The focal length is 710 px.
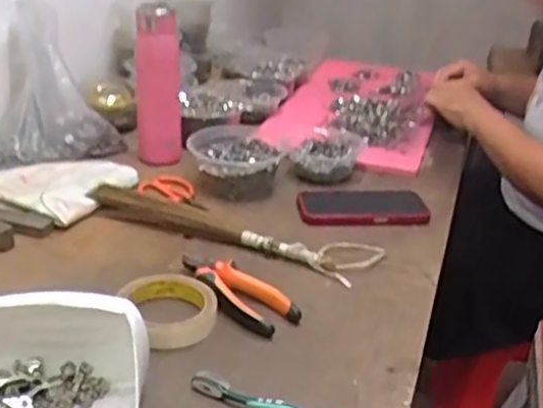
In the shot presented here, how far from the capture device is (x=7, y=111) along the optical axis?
100.2cm

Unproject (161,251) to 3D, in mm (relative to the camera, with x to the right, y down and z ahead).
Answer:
(-127, 55, 814)

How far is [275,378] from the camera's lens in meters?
0.619

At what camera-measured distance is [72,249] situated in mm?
798

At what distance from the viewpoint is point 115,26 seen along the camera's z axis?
128.8 cm

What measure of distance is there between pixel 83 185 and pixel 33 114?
0.509 ft

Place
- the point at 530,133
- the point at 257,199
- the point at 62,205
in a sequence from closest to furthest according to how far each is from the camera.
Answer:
1. the point at 62,205
2. the point at 257,199
3. the point at 530,133

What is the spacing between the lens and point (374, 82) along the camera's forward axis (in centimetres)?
153.1

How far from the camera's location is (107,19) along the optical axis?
129.2cm

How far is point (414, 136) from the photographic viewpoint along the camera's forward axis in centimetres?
117.9

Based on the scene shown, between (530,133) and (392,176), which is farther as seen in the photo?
(530,133)

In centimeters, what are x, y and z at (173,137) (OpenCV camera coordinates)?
(-14.4, -9.8, 104.9)

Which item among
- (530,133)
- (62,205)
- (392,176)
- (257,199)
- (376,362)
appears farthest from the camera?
(530,133)

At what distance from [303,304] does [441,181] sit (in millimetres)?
444

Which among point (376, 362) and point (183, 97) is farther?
point (183, 97)

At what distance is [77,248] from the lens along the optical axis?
2.622ft

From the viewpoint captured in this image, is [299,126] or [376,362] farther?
[299,126]

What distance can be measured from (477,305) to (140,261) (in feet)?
3.030

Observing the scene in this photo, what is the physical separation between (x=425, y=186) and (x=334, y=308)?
38.1cm

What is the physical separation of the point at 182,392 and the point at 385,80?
106.2cm

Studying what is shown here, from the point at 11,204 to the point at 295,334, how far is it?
0.401 m

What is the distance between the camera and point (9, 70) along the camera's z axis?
1004 millimetres

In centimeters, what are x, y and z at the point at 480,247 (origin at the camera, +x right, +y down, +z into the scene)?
(41.6, 8.6, 140.4)
